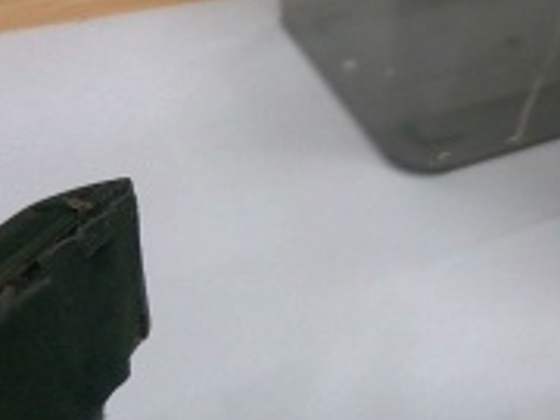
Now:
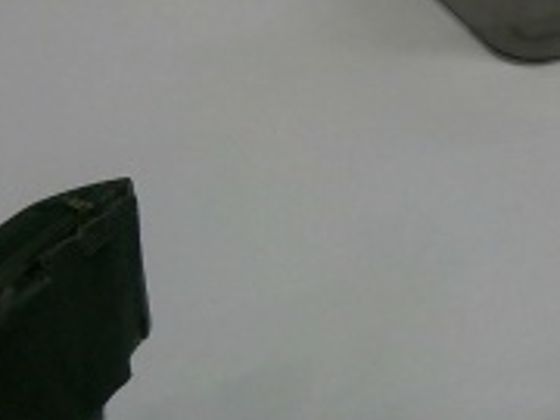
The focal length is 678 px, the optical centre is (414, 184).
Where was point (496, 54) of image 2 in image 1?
[393, 163]
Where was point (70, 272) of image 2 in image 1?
on the gripper
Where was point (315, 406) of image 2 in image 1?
out of view
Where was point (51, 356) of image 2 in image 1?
on the gripper
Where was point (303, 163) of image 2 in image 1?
[173, 316]
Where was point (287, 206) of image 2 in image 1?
[151, 377]
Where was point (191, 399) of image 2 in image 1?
out of view
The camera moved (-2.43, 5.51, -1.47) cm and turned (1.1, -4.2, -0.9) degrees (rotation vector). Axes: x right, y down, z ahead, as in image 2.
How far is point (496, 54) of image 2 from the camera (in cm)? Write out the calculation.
In image 1: (393, 163)
Lens distortion: small
Without the rotation = (393, 163) rotated by (-1.1, 4.2, 0.9) degrees = (443, 176)
Parallax in y = 176 - 54 = 122 px
Pixels from centre = 176 - 184 = -8 px
Depth = (focal length * move down - pixels from centre * move ahead) / parallax = (678 * 5.51 - (-8) * (-1.47)) / 122 = (3735.78 - 11.76) / 122 = 3724.02 / 122 = 30.5 cm
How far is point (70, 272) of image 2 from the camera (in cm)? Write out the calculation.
In image 1: it moves with the camera, so can't triangulate
Depth by eye: about 7.1 cm
